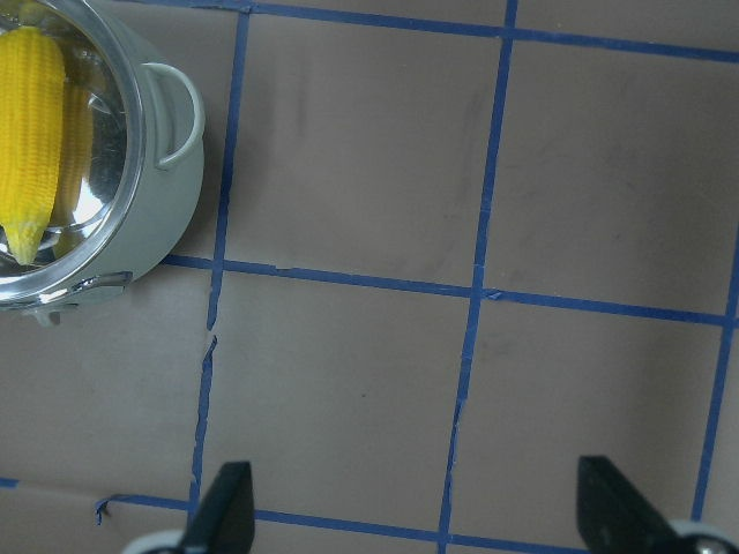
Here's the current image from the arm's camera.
How far is the point at (396, 30) from where the picture was taken, in mm? Answer: 484 millimeters
Need depth of the point at (555, 106) from the camera. I need it in mm. Answer: 483 millimeters
the depth at the point at (450, 252), in mm? Answer: 495 millimeters
